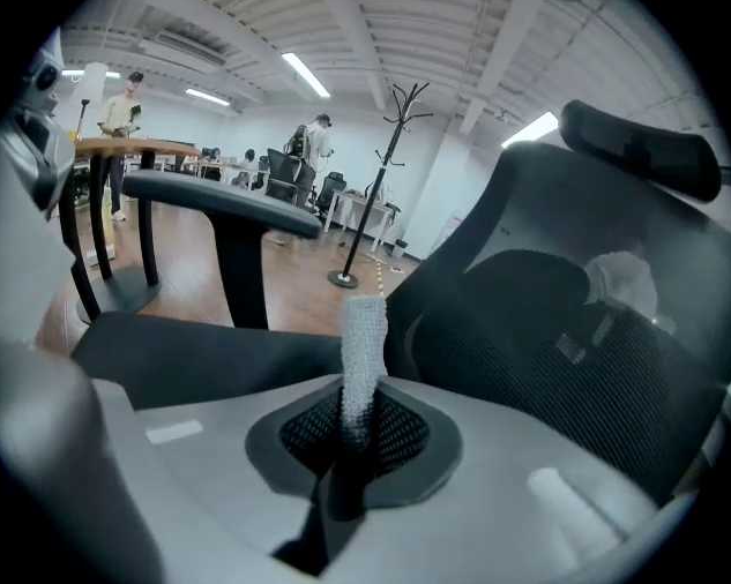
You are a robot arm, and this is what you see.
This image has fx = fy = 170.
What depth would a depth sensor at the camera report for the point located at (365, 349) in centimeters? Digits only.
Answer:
8.9
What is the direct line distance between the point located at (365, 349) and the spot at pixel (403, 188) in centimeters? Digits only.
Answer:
355.1
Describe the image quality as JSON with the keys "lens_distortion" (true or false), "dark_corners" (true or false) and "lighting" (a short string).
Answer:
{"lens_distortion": true, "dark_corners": true, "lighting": "bright ceiling lights"}
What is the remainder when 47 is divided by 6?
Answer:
The remainder is 5.
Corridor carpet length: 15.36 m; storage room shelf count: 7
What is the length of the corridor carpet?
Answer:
The corridor carpet is 15.36 m long.
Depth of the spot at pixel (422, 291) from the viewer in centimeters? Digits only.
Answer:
24.6
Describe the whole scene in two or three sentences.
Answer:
The room looks like an open office with white walls, a wooden floor and long lights on a pale ceiling with beams. A black office chair with a mesh back and a headrest fills much of the foreground, along with pale grey robot or gripper parts. Farther back are a round wooden-topped table, a black coat stand, desks, more chairs and a few people.
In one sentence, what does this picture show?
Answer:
It is a fisheye view of an office with a black mesh office chair close to the camera, a coat stand on the wooden floor, and a few people in the background.
